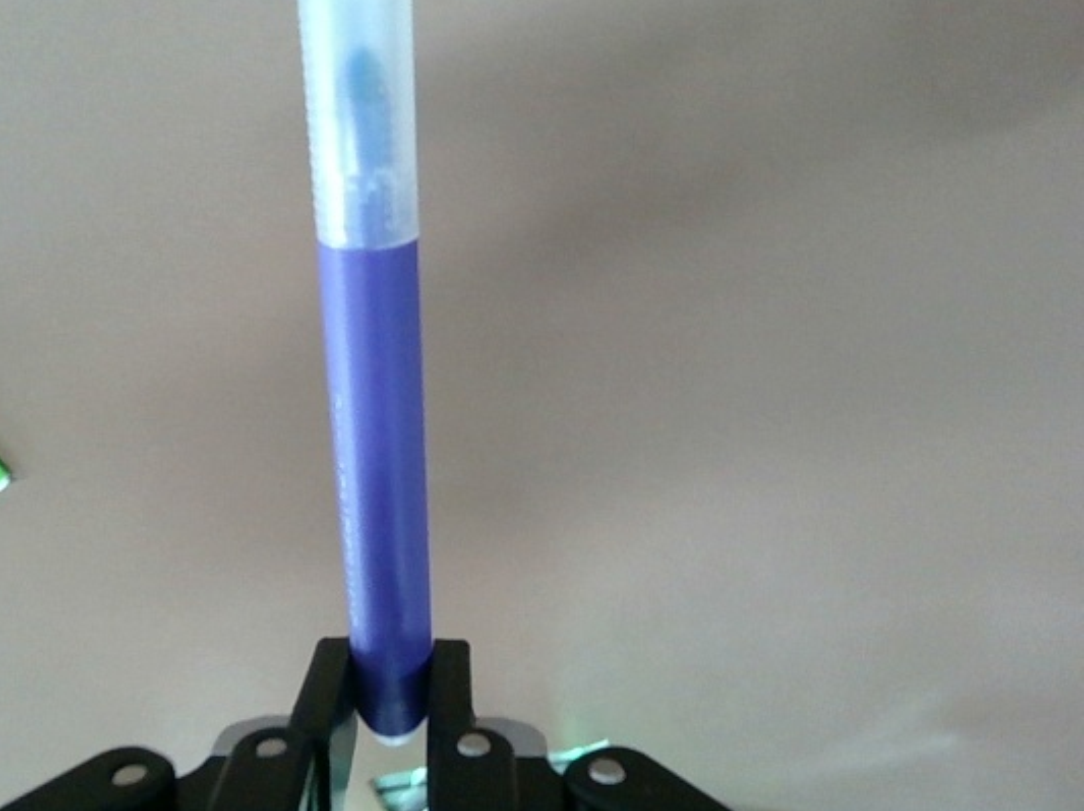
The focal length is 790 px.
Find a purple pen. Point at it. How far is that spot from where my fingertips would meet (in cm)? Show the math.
Where the fingertips would meet: pixel (390, 684), depth ~ 16.4 cm
Purple pen: pixel (383, 440), depth ~ 12.9 cm
Forward = object depth - fingertip depth = 12.9 - 16.4 = -3.5 cm
Right of the fingertips ~ 0.1 cm
Down from the fingertips ~ -5.4 cm
Distance = sqrt(forward**2 + right**2 + down**2) = sqrt((-3.5)**2 + 0.1**2 + (-5.4)**2) = 6.4 cm
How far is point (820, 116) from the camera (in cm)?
34.7
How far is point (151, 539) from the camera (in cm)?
51.0
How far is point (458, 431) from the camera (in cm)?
44.8
